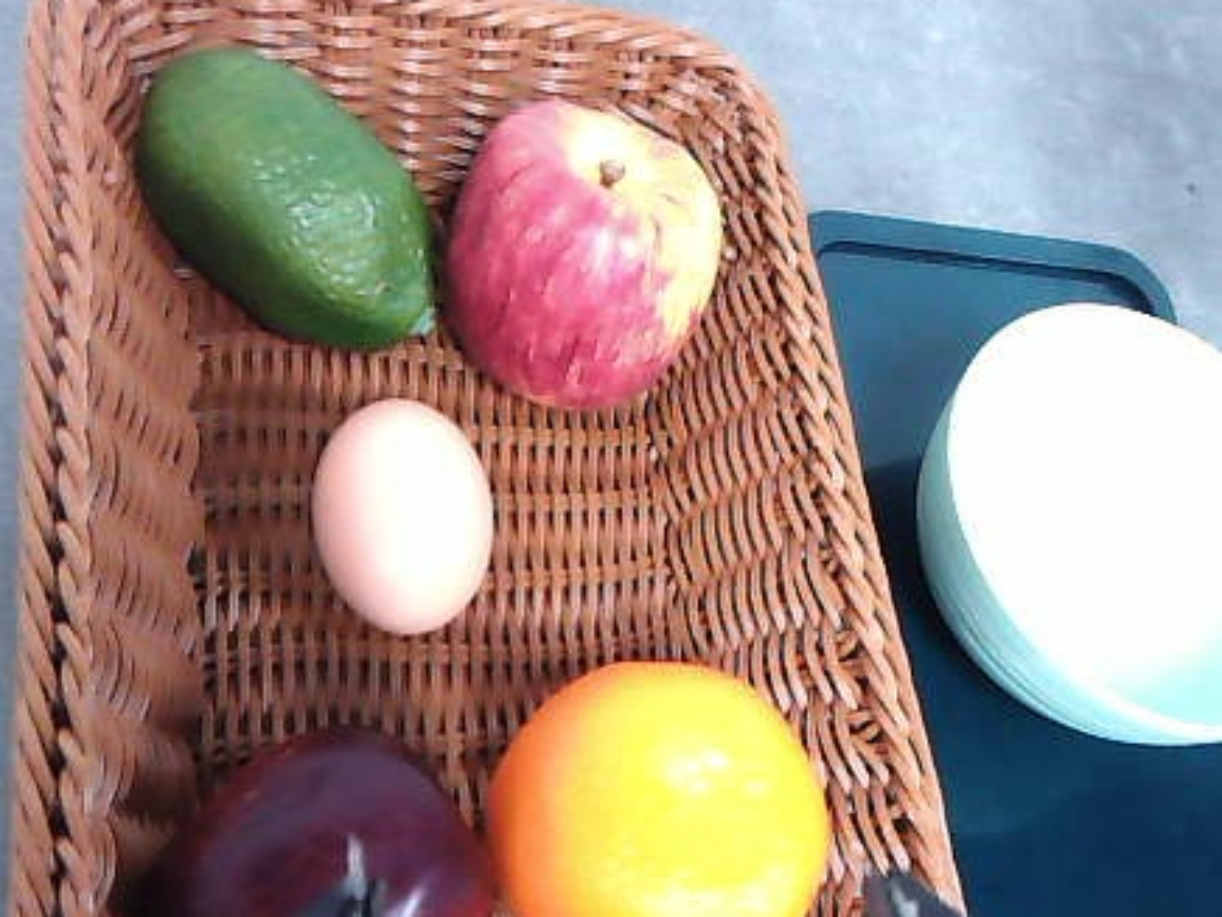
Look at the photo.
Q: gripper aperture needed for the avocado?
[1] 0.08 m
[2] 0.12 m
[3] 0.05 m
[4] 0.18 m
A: [3]
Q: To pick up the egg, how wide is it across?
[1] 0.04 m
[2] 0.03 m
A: [1]
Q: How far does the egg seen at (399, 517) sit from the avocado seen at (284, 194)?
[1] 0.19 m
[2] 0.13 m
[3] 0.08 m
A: [3]
